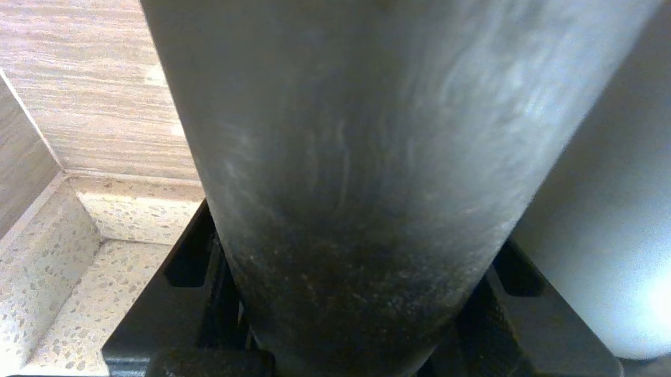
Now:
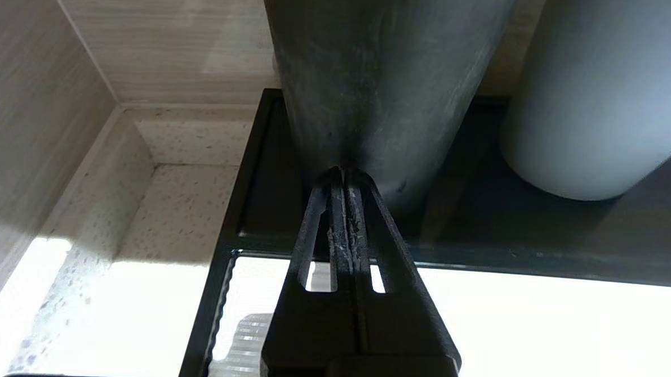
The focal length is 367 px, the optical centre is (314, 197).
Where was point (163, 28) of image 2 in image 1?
[116, 95]
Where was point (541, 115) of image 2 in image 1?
[571, 250]
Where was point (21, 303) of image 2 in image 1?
out of view
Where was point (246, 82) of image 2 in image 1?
hidden
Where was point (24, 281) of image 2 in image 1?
out of view
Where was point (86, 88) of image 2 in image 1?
[17, 154]
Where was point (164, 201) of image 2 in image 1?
[103, 289]
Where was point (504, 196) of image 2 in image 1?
hidden
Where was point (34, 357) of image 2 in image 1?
out of view
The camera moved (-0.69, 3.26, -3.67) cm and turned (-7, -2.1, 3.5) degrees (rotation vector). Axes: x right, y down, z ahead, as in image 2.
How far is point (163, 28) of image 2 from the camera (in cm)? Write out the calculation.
Same point in image 1: (116, 95)
Lens distortion: small
With the camera's turn undone = (116, 95) rotated by (7, 2.1, -3.5) degrees = (118, 60)
Disparity in x = 118 - 163 = -45 px
Pixels from centre = 118 - 314 = -196 px
Depth = (focal length · move right - pixels from centre · move ahead) / disparity = (367 · (-0.69) - (-196) · (-3.67)) / (-45) = (-253.23 - 719.32) / (-45) = -972.55 / (-45) = 21.6 cm
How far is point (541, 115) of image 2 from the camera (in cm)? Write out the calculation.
Same point in image 1: (571, 250)
Lens distortion: small
With the camera's turn undone = (571, 250) rotated by (7, 2.1, -3.5) degrees = (591, 189)
Disparity in y = 189 - 115 = 74 px
Pixels from centre = 189 - 197 = -8 px
Depth = (focal length · move down - pixels from centre · move ahead) / disparity = (367 · 3.26 - (-8) · (-3.67)) / 74 = (1196.42 - 29.36) / 74 = 1167.06 / 74 = 15.8 cm
